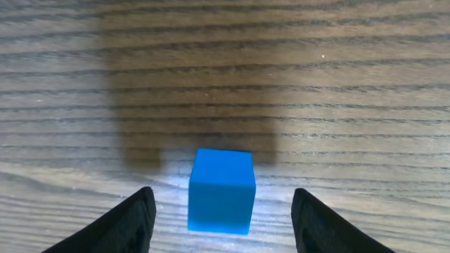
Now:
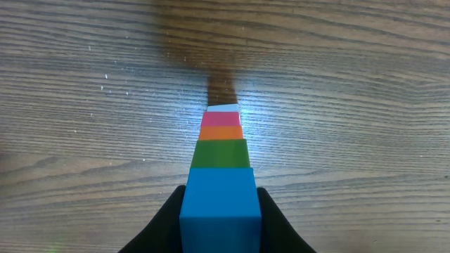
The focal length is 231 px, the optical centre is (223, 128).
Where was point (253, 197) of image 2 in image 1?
on the gripper
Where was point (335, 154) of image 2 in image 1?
out of view
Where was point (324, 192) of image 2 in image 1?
out of view
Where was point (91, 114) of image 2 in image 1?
out of view
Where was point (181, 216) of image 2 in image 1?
on the gripper
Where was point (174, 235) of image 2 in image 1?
on the gripper
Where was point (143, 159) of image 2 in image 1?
out of view
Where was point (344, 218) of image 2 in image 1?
out of view
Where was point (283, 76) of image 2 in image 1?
out of view
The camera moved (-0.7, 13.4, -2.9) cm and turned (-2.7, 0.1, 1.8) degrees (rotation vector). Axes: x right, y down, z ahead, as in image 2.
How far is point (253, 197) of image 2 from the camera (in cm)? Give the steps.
Same point in image 1: it moves with the camera, so can't triangulate
Depth ≈ 7.9 cm
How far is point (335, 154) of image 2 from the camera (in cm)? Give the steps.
Same point in image 1: out of view, so can't triangulate
Depth ≈ 21.3 cm
